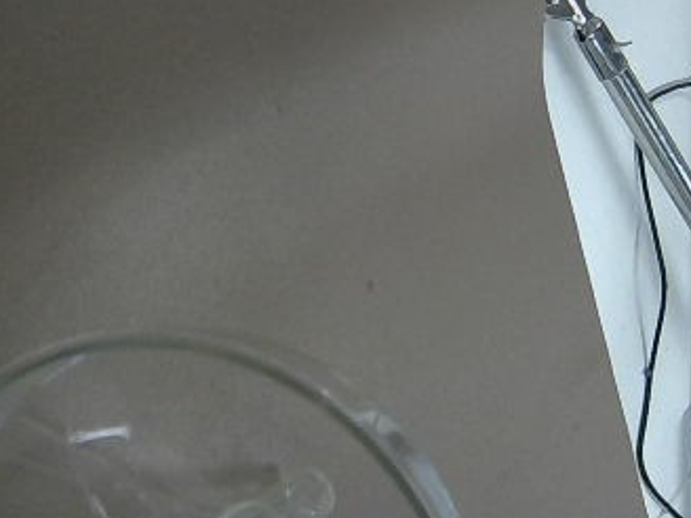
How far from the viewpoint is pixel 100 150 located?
9.02 inches

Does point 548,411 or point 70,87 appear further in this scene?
point 548,411

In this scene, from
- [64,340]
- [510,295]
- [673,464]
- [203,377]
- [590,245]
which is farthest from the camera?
[673,464]

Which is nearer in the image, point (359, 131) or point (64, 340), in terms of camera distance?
point (64, 340)

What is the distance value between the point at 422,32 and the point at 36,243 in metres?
0.150

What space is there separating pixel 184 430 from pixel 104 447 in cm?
2.2

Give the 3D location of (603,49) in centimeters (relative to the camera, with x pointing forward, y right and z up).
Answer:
(55.3, 14.7, 12.0)

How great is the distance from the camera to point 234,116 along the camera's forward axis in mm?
258

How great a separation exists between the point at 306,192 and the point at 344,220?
0.054 ft

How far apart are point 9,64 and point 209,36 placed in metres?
0.056

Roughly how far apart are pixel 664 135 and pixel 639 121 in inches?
0.79

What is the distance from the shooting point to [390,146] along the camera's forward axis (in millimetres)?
300

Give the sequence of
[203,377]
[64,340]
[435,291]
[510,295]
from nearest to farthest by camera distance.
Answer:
1. [64,340]
2. [203,377]
3. [435,291]
4. [510,295]

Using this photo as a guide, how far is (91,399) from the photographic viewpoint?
225 mm

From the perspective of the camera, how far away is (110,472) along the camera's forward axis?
227 millimetres

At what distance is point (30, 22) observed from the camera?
218 mm

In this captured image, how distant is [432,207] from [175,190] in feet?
0.326

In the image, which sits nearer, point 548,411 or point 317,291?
point 317,291

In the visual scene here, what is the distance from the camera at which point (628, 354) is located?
2.017 ft

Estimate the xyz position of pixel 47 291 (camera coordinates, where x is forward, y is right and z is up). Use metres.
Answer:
(0.218, -0.066, -0.007)

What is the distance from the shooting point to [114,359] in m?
0.230

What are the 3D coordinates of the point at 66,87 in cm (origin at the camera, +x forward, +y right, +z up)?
(22.4, -6.4, 3.9)

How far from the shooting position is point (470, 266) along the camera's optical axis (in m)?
0.326
